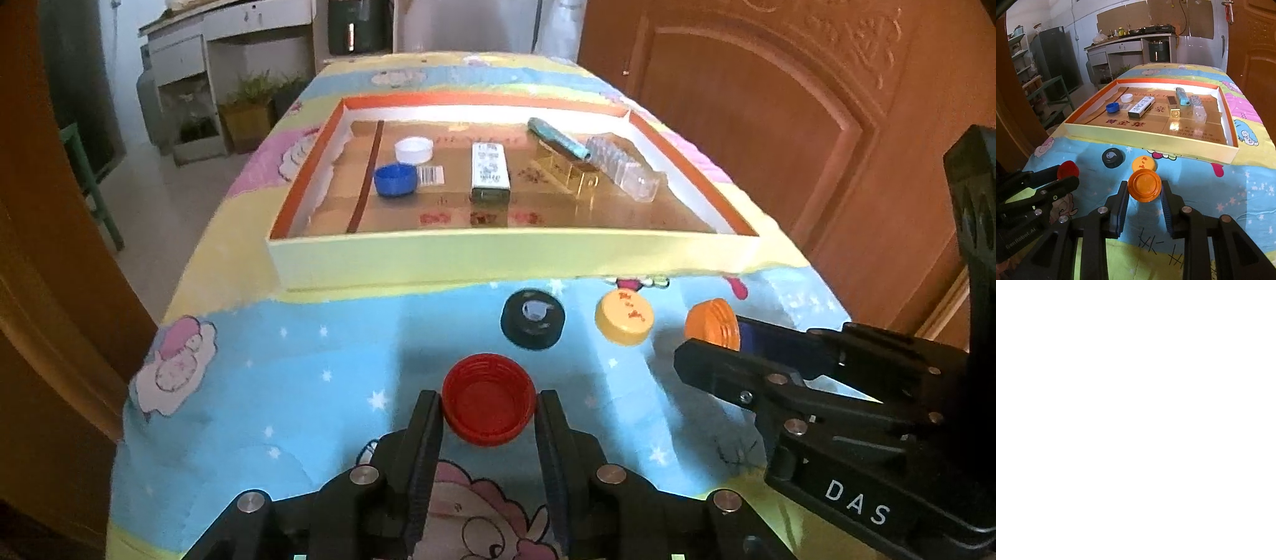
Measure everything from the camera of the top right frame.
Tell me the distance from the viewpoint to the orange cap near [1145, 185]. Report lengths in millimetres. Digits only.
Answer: 115
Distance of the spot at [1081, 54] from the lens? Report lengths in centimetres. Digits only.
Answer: 212.7
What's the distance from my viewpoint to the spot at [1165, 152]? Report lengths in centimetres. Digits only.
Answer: 18.2
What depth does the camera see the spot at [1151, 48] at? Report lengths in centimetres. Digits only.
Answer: 134.7
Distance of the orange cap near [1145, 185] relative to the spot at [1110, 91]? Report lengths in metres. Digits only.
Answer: 0.322
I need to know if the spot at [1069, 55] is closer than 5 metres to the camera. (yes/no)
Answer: Yes
